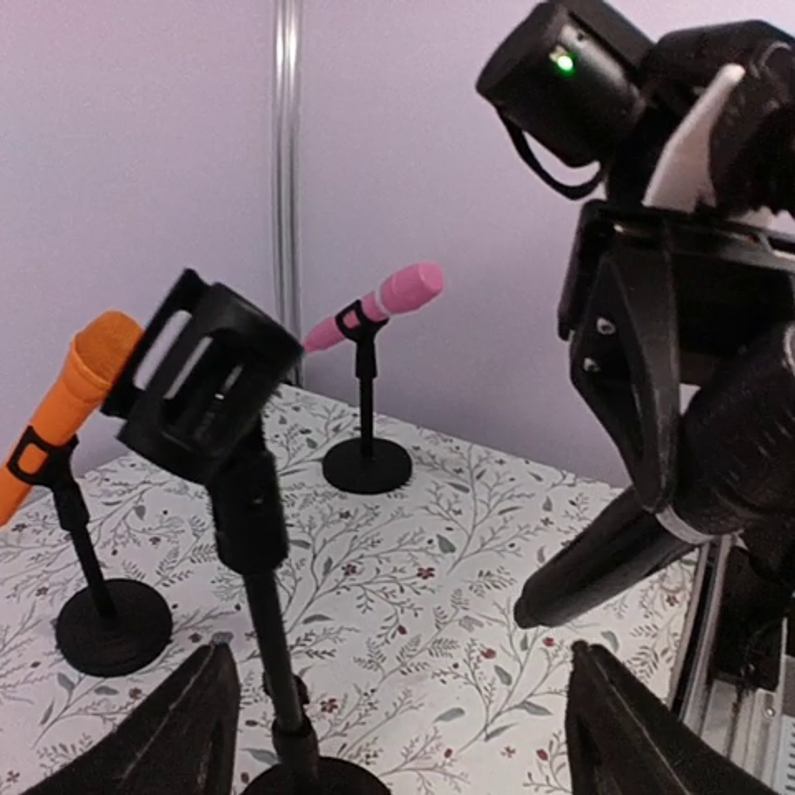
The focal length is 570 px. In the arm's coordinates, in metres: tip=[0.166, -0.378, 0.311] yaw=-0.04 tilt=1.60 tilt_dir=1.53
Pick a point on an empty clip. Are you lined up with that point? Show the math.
Empty clip: pixel (204, 376)
Going straight down, the gripper lands: below the image
Offset right in the image ≈ -0.050 m
Offset up in the image ≈ 0.059 m
Image right, in the arm's axes = (cos(yaw), sin(yaw)) = (cos(-0.04), sin(-0.04)) = (0.999, -0.040)
Image up, in the arm's axes = (-sin(yaw), cos(yaw)) = (0.040, 0.999)
Move = offset right * image right + offset up * image up = -0.050 * (0.999, -0.040) + 0.059 * (0.040, 0.999) = (-0.048, 0.061) m
Goal = tip + move = (0.166, -0.378) + (-0.048, 0.061) = (0.118, -0.317) m
Length of the move = sqrt((-0.048)^2 + 0.061^2) = 0.078 m
Lined up (within 0.02 m)? 0.078 >= 0.02, so no
